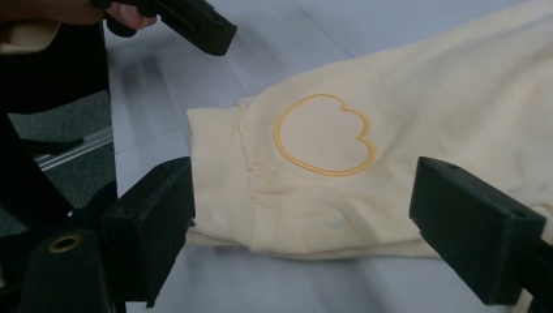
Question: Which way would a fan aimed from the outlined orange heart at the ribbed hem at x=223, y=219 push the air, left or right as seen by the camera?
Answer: Left.

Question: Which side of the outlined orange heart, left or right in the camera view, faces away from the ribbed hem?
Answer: Right.

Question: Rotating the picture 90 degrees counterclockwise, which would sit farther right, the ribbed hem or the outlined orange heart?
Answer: The ribbed hem.

